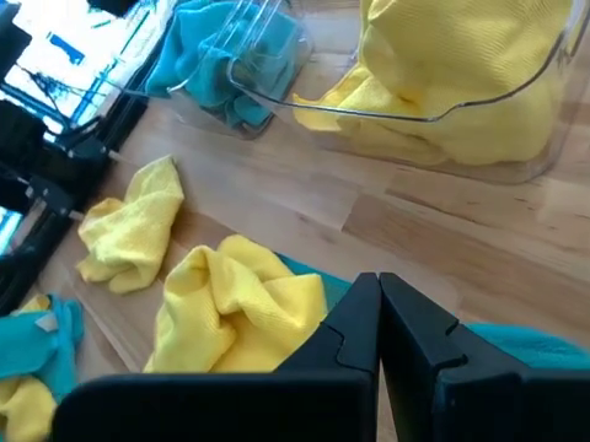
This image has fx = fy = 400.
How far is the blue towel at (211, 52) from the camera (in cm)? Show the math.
Actual span ≈ 14.2 cm
Opposite edges: (168, 35), (289, 83)
Apparent span = √((289 - 168)² + (83 - 35)²) = 130 px
Depth = focal length · actual span / apparent span = 400 · 14.2 / 130 = 43.7 cm
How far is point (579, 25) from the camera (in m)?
0.206
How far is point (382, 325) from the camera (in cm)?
8.6
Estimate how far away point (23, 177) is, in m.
0.561
